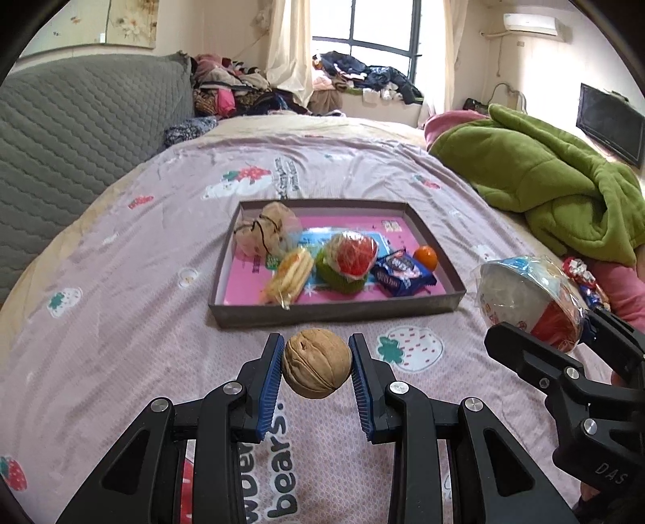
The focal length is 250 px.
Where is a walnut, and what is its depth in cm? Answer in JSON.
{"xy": [317, 359], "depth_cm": 9.6}
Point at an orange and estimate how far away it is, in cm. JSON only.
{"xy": [426, 255], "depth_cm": 30.4}
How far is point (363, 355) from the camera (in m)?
0.099
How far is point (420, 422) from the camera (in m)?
0.060
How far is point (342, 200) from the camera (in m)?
0.413
